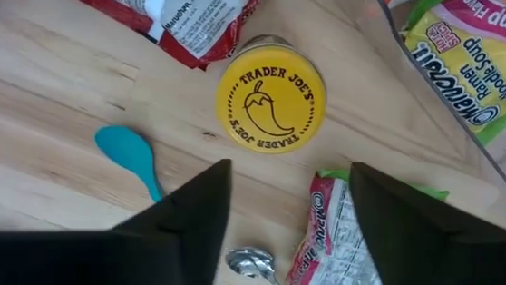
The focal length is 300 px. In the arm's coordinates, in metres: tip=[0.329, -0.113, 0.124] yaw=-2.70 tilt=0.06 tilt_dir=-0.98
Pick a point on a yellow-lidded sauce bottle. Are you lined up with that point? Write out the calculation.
Yellow-lidded sauce bottle: at (271, 108)
Where the gripper would land: (289, 147)
Offset right in the picture ≈ -0.008 m
Offset up in the picture ≈ 0.019 m
Picture right, in the arm's axes = (cos(yaw), sin(yaw)) = (cos(-2.70), sin(-2.70)) = (-0.904, -0.427)
Picture up, in the arm's axes = (-sin(yaw), cos(yaw)) = (0.427, -0.904)
Move = offset right × picture right + offset up × picture up = -0.008 × (-0.904, -0.427) + 0.019 × (0.427, -0.904) = (0.015, -0.014) m
Target = tip + move = (0.329, -0.113) + (0.015, -0.014) = (0.344, -0.127) m
Distance to move = √(0.015² + (-0.014)²) = 0.021 m
Lined up (within 0.02 m)? 0.021 ≥ 0.02, so no
